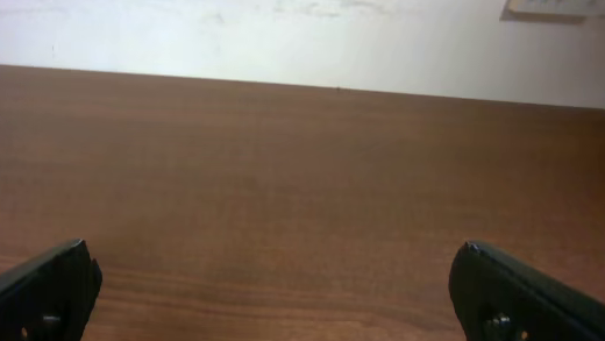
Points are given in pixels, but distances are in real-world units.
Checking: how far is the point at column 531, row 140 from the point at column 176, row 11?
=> 541 millimeters
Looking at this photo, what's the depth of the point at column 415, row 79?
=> 622 millimeters
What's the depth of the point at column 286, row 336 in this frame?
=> 264 millimeters
